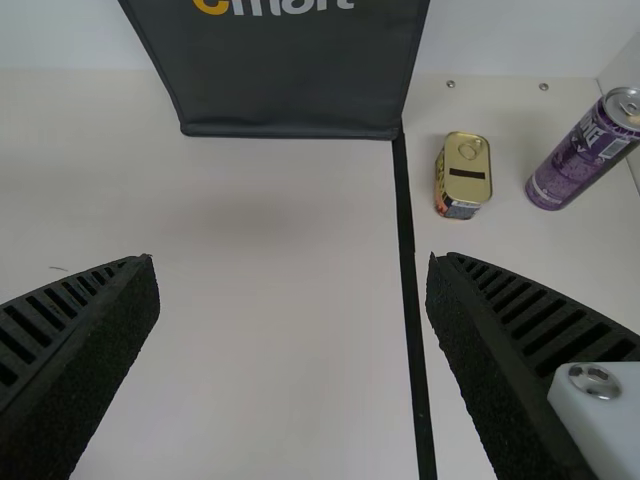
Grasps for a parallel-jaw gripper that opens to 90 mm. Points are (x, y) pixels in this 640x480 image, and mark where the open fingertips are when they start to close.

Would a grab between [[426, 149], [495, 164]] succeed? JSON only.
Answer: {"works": true}

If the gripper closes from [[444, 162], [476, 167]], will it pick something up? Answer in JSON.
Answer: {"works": false, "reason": "too_narrow"}

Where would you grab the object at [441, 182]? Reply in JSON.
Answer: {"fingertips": [[424, 171], [494, 189]]}

